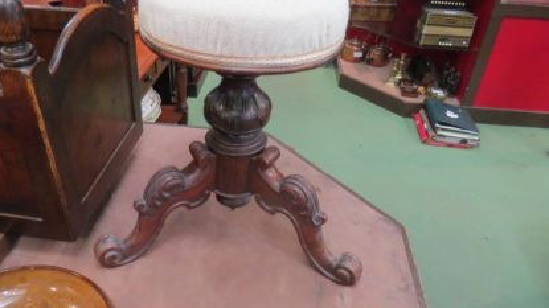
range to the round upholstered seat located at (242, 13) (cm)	80.9
